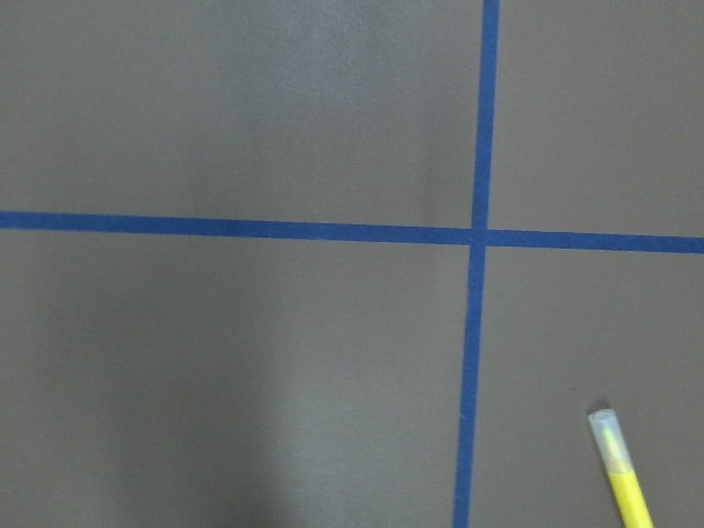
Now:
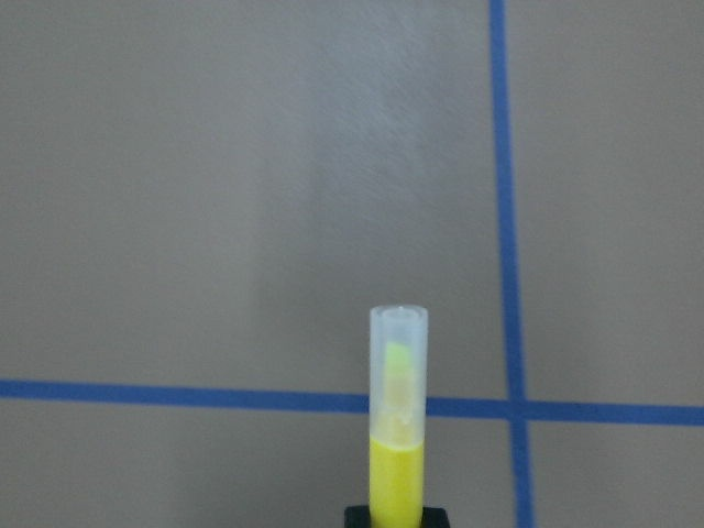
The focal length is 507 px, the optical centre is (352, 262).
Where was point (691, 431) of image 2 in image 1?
[626, 258]
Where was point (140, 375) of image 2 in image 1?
[130, 209]
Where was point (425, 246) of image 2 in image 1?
[407, 87]
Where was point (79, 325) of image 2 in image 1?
[62, 159]
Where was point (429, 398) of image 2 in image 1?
[407, 230]
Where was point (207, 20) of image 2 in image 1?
out of view
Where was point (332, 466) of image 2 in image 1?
[319, 290]
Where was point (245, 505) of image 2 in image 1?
[241, 324]
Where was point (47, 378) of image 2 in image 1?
[34, 212]
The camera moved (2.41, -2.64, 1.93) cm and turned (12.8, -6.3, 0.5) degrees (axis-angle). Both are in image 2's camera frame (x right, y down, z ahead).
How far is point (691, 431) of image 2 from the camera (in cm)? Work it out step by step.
Same point in image 1: (626, 258)
Lens distortion: small
With the camera's turn undone = (626, 258) rotated by (-12.8, 6.3, -0.5) degrees = (711, 374)
Disparity in y = 374 - 431 = -57 px
Pixels from centre = 374 - 262 = 112 px
Depth = (focal length · move down - pixels from centre · move ahead) / disparity = (507 · (-2.64) - 112 · 1.93) / (-57) = (-1338.48 - 216.16) / (-57) = -1554.64 / (-57) = 27.3 cm
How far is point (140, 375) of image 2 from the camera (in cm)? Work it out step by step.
Same point in image 1: (130, 209)
Lens distortion: small
With the camera's turn undone = (130, 209) rotated by (-12.8, 6.3, -0.5) degrees = (193, 324)
Disparity in x = 193 - 140 = 53 px
Pixels from centre = 193 - 352 = -159 px
Depth = (focal length · move right - pixels from centre · move ahead) / disparity = (507 · 2.41 - (-159) · 1.93) / 53 = (1221.87 - (-306.87)) / 53 = 1528.74 / 53 = 28.8 cm
